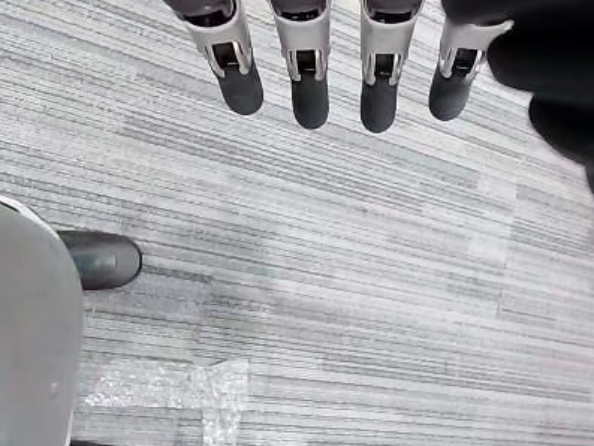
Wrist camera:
Q: does the spot at pixel (478, 370) exceed 1000mm in distance from the camera
Answer yes or no.
A: no
Q: how far between the spot at pixel (475, 33) and the spot at pixel (301, 196)
A: approx. 551mm
Q: What distance is the spot at pixel (475, 33) from the camera at?
A: approx. 111mm
Q: How far off is the spot at pixel (524, 283) from whoever took this picture?
A: approx. 757mm
Q: Judging from the image, how far is the spot at pixel (478, 370) from the spot at pixel (286, 271)?
A: approx. 365mm
